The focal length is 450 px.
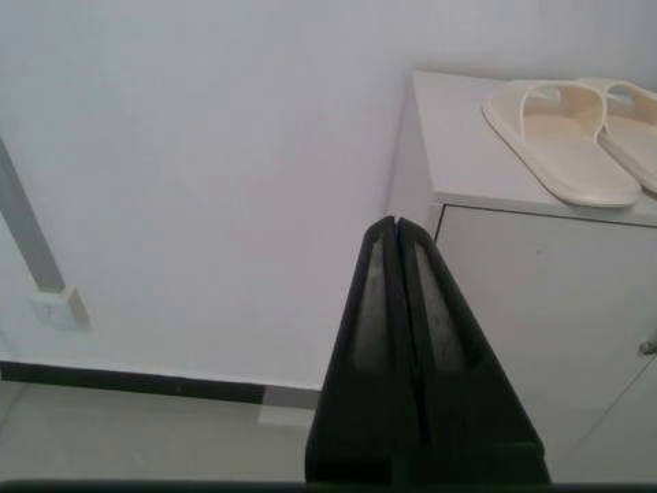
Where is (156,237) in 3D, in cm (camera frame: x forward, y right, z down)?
(59.8, -22.6, -1.2)

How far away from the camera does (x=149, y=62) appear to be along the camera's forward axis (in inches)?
18.37

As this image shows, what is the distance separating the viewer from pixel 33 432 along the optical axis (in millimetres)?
751

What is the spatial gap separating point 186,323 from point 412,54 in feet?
1.654

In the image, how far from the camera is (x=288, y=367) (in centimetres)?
75.0

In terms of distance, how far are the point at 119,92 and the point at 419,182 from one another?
35.6 centimetres

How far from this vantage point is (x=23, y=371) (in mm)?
787

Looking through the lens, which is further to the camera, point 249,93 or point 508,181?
point 249,93

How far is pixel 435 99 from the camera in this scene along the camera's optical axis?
0.375 m

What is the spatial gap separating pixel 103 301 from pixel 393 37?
0.551m

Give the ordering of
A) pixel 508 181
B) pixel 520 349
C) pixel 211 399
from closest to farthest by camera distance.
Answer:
pixel 508 181 < pixel 520 349 < pixel 211 399

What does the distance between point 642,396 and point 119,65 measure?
1.969 feet

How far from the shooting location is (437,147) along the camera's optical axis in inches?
11.84

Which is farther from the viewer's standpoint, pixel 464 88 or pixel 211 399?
pixel 211 399

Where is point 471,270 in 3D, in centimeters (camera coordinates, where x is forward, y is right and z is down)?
(29.0, 9.5, 1.6)

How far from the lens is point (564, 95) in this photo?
12.24 inches

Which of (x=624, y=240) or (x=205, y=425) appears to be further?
(x=205, y=425)

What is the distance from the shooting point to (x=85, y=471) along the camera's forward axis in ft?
2.322

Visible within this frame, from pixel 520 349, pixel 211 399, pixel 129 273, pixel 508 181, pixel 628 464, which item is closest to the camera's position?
pixel 508 181

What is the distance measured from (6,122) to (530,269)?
56.7 cm

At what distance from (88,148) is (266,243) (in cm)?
23.1

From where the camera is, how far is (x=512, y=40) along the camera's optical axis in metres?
0.432

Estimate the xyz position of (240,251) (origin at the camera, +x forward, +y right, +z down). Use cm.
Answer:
(60.3, -11.8, 0.6)
